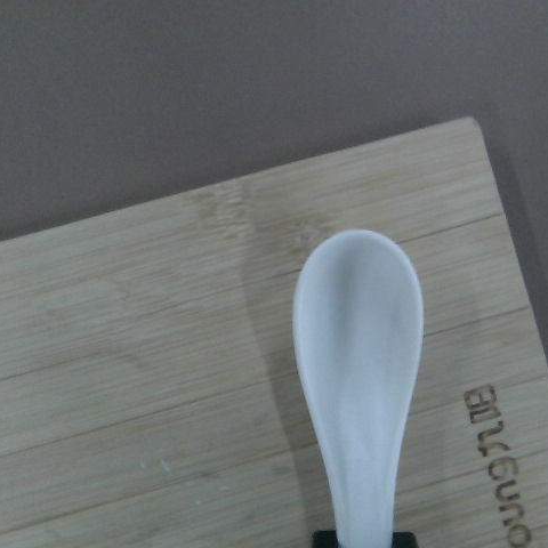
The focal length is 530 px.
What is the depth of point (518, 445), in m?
0.167
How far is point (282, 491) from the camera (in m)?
0.164
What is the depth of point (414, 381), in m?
0.167
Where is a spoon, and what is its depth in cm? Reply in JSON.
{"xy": [357, 301], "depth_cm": 16.3}
